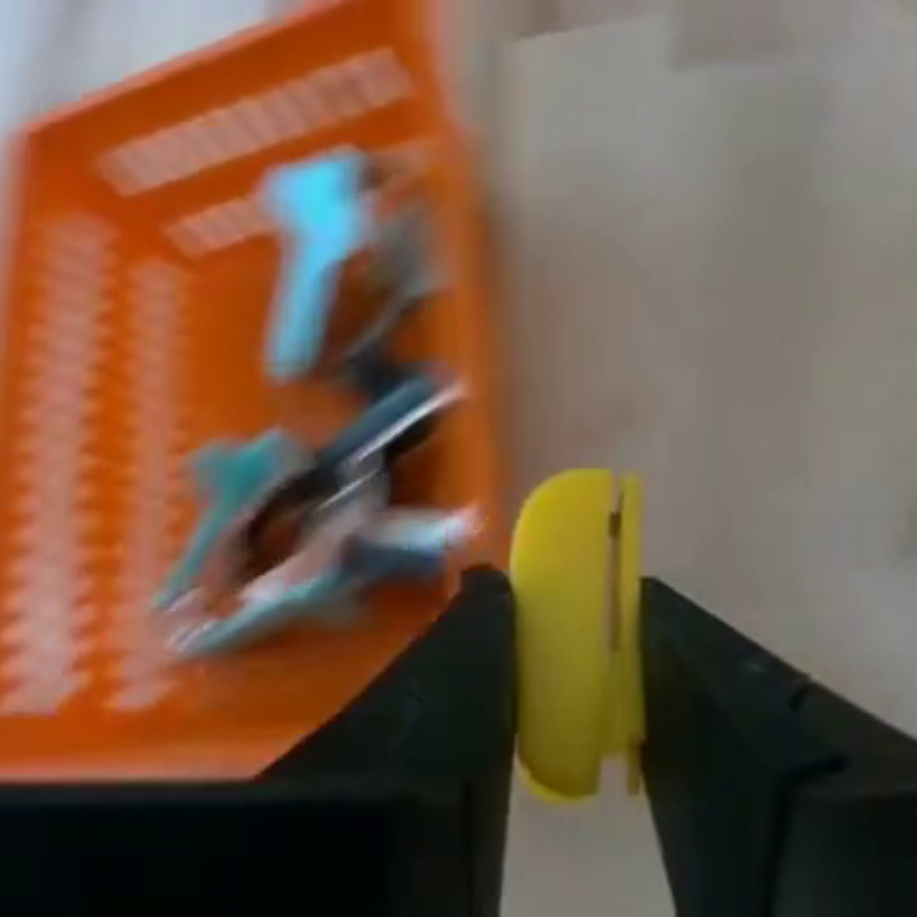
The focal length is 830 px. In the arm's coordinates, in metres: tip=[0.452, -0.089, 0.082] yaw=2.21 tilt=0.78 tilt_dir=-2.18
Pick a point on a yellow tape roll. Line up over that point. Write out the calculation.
Yellow tape roll: at (566, 612)
Where the gripper would land: (572, 607)
Error right in the image ≈ 0.002 m
Error up in the image ≈ -0.003 m
Image right, in the arm's axes = (cos(yaw), sin(yaw)) = (cos(2.21), sin(2.21)) = (-0.597, 0.803)
Image up, in the arm's axes = (-sin(yaw), cos(yaw)) = (-0.803, -0.597)
Move = error right × image right + error up × image up = 0.002 × (-0.597, 0.803) + (-0.003) × (-0.803, -0.597) = (0.001, 0.003) m
Goal = tip + move = (0.452, -0.089) + (0.001, 0.003) = (0.453, -0.086) m
Length of the move = √(0.001² + 0.003²) = 0.003 m
Lined up already (within 0.02 m)? 0.003 < 0.02, so yes
